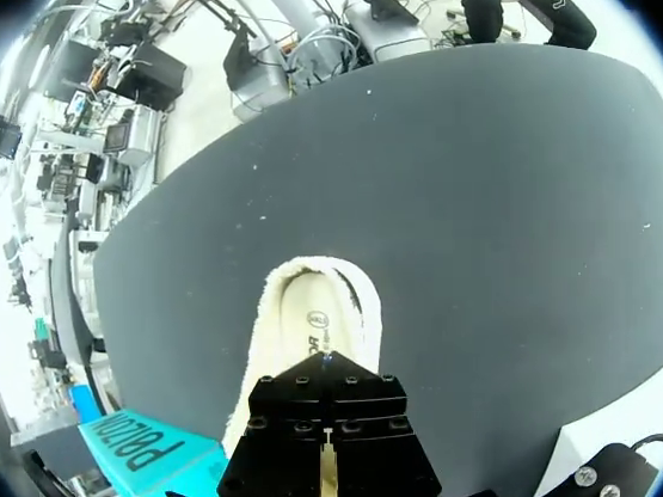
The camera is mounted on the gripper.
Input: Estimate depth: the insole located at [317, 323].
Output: Roughly 16.3 cm from the viewpoint.
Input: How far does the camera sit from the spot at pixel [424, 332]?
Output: About 16.6 cm.
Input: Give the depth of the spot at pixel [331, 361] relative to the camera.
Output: 9.8 cm or so.
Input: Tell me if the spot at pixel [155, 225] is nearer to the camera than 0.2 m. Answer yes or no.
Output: no
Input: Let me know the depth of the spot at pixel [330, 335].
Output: That's 16.0 cm.
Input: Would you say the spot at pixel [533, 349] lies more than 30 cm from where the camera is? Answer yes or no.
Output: no
